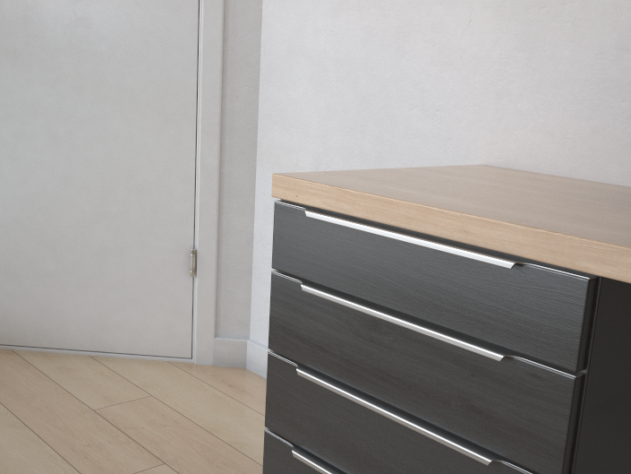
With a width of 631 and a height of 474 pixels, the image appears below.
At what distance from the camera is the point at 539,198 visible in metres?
1.28

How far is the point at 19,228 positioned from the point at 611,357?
1.98 m

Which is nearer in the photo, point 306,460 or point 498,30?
point 306,460

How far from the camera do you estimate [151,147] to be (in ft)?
7.94

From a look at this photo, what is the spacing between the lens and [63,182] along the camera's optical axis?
2461 millimetres

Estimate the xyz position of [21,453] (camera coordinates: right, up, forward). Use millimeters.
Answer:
(-702, -518, 1897)

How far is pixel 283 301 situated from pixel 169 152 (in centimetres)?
115

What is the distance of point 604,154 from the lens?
1559 mm

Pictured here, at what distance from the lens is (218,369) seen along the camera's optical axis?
2.50 metres

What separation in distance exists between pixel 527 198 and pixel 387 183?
24 cm

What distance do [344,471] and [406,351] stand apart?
0.27 meters

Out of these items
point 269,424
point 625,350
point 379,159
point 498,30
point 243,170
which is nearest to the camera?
point 625,350

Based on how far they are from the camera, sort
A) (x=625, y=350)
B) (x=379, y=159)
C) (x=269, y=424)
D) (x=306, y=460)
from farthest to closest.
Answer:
1. (x=379, y=159)
2. (x=269, y=424)
3. (x=306, y=460)
4. (x=625, y=350)

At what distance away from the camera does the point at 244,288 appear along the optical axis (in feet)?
8.17

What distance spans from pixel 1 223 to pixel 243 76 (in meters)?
0.89

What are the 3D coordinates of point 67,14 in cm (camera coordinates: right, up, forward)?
(-72, 65, 236)

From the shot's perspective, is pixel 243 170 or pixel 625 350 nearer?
pixel 625 350

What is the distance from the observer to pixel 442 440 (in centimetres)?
113

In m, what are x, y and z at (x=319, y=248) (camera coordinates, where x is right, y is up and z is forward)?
(0.01, -0.02, 1.32)

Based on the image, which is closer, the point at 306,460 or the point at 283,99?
the point at 306,460

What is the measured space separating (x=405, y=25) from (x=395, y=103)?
7.3 inches

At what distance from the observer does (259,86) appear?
7.77ft

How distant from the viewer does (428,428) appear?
3.80 feet
